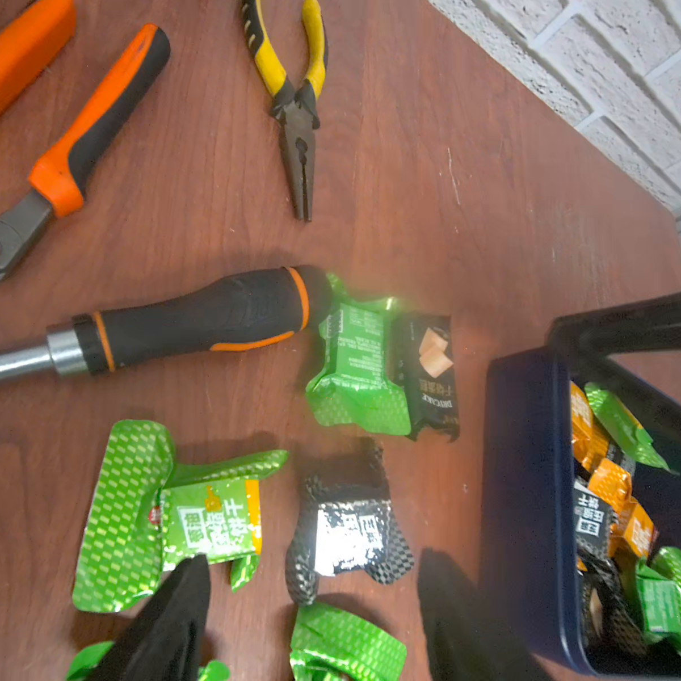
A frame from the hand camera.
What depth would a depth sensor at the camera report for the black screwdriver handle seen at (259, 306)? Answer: 17.7 centimetres
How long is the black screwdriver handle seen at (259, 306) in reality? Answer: 11.5 centimetres
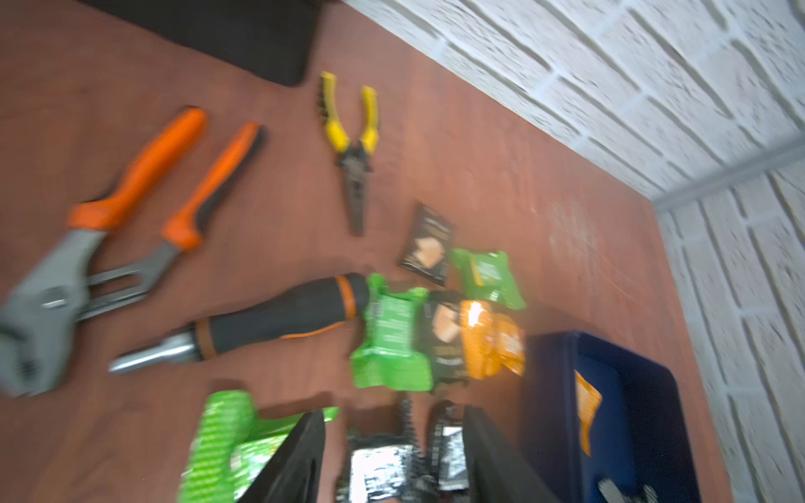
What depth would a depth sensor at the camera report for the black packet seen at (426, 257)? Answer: 27.4 centimetres
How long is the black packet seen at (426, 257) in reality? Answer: 6.7 centimetres
